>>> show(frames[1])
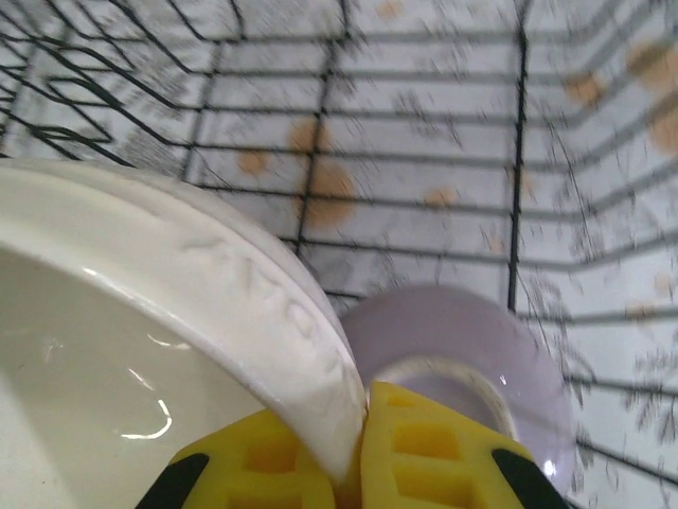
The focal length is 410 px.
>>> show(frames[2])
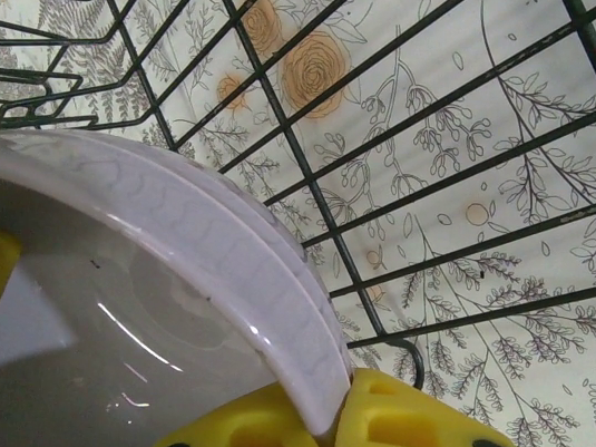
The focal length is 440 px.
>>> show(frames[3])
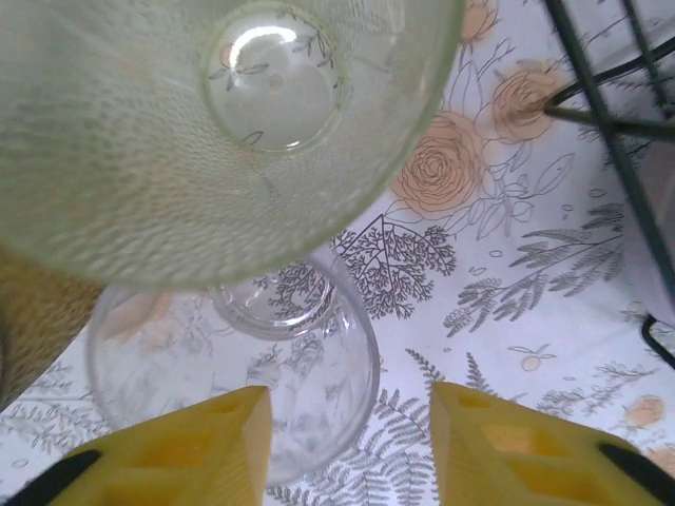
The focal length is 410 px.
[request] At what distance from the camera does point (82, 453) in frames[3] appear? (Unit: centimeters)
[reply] around 6.4 cm
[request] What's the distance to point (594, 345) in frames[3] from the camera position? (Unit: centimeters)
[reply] around 18.9 cm
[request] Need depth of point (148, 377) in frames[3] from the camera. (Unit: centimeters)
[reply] around 19.1 cm
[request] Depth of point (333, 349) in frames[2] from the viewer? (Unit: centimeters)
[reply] around 7.8 cm
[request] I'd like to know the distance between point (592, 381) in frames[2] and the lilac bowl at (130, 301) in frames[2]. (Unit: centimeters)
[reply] around 16.7 cm
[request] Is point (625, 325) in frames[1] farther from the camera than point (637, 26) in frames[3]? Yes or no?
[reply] yes
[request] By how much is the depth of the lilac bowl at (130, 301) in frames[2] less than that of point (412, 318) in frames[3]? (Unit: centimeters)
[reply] 6.1 cm
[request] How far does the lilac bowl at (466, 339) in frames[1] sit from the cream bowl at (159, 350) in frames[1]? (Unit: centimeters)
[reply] around 9.9 cm
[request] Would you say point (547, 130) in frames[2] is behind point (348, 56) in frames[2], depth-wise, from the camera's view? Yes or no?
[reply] no
